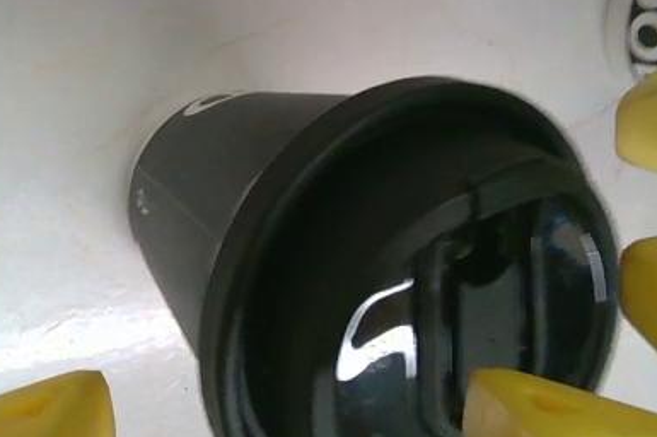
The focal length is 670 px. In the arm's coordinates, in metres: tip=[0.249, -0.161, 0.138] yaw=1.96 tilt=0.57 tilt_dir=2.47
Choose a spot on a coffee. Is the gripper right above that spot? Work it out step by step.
Coffee: pixel (388, 292)
Spot straight below the gripper: (249, 366)
Gap right in the image ≈ 0.017 m
Gap up in the image ≈ 0.012 m
Image right, in the arm's axes = (cos(yaw), sin(yaw)) = (cos(1.96), sin(1.96)) = (-0.379, 0.925)
Image up, in the arm's axes = (-sin(yaw), cos(yaw)) = (-0.925, -0.379)
Move = gap right × image right + gap up × image up = 0.017 × (-0.379, 0.925) + 0.012 × (-0.925, -0.379) = (-0.018, 0.011) m
New position = tip + move = (0.249, -0.161) + (-0.018, 0.011) = (0.231, -0.150) m
Length of the move = √((-0.018)² + 0.011²) = 0.021 m
Lined up (within 0.02 m)? 0.021 ≥ 0.02, so no
